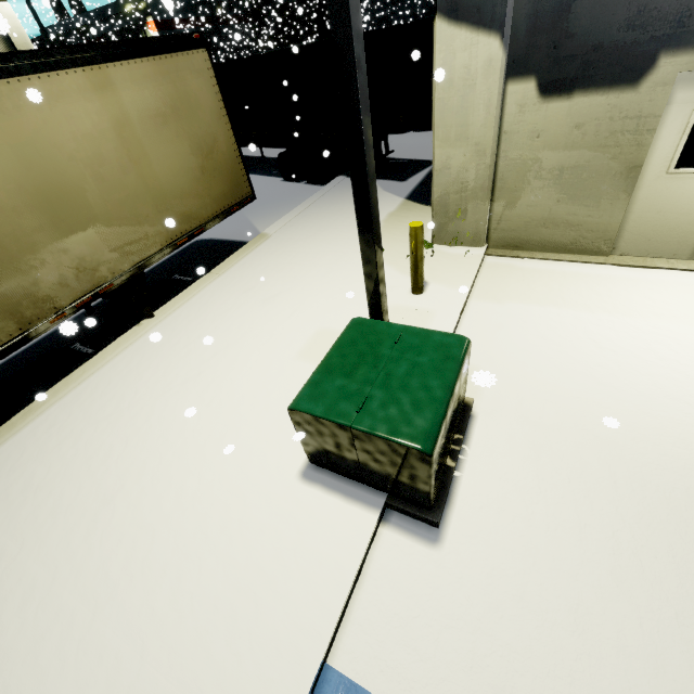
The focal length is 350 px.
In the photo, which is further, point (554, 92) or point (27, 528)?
point (554, 92)

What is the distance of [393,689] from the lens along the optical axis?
8.04ft

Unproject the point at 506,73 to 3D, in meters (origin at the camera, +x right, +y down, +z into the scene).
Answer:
(2.29, -3.92, 4.96)

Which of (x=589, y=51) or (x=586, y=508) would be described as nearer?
(x=586, y=508)

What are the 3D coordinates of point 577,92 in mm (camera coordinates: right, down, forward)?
(3172, -3501, 4777)

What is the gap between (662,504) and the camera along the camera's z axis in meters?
3.05

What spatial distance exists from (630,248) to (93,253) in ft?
27.9

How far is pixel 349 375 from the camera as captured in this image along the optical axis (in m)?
3.20

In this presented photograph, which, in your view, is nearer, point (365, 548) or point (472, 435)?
point (365, 548)

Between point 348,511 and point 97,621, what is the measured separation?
7.44ft

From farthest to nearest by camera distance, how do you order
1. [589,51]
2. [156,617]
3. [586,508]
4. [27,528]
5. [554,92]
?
[554,92]
[589,51]
[27,528]
[586,508]
[156,617]

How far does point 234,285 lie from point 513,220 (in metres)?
5.36

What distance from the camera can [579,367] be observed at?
14.1ft

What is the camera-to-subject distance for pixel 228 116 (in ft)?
22.3

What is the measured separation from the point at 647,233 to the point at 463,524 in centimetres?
558

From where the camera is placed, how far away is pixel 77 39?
48.3 metres

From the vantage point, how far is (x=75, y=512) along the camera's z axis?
145 inches

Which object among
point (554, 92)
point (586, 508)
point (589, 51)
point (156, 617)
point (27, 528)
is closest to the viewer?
point (156, 617)

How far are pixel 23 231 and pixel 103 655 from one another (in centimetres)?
479

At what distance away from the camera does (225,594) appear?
114 inches

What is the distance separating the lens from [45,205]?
179 inches

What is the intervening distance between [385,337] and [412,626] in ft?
7.92

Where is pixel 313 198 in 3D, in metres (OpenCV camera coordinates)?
(-0.95, -4.27, 10.02)
